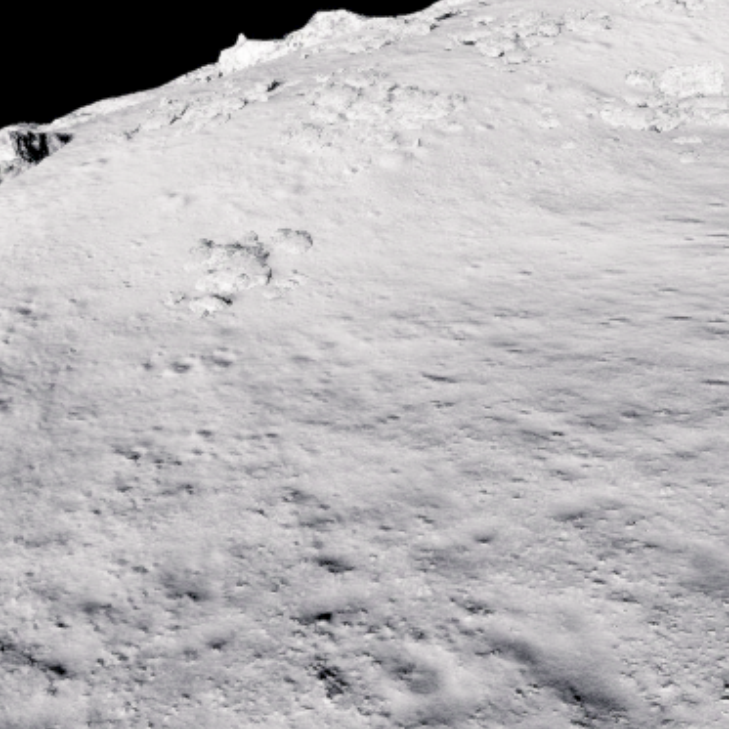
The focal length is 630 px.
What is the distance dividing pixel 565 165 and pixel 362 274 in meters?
9.56

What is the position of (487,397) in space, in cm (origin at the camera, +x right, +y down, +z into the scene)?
(253, 74, 1300)

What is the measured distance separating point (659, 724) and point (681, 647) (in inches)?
42.6

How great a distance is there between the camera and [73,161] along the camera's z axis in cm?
3345

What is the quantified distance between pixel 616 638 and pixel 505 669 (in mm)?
1414

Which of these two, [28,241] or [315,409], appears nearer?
[315,409]

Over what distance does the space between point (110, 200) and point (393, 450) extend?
2186cm

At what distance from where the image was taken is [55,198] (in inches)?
1173

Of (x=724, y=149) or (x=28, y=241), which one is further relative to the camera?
(x=28, y=241)

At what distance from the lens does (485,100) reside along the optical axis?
94.9 ft

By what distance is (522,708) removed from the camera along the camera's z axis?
21.9 feet

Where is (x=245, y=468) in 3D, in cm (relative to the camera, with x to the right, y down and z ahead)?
(-236, 208, 1213)

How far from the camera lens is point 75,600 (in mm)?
9512

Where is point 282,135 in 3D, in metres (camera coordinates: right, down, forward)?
(-3.76, -10.16, 29.27)

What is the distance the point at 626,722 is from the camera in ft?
20.8

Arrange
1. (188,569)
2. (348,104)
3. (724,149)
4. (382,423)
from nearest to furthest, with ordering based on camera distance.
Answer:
1. (188,569)
2. (382,423)
3. (724,149)
4. (348,104)

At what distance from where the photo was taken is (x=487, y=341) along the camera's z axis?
15386 mm

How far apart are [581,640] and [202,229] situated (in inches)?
818

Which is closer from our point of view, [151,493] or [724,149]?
[151,493]

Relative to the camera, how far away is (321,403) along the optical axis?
13977 mm

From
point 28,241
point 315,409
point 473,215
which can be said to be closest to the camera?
point 315,409

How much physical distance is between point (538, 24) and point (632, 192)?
17.7 m

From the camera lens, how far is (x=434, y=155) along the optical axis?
25.8 meters
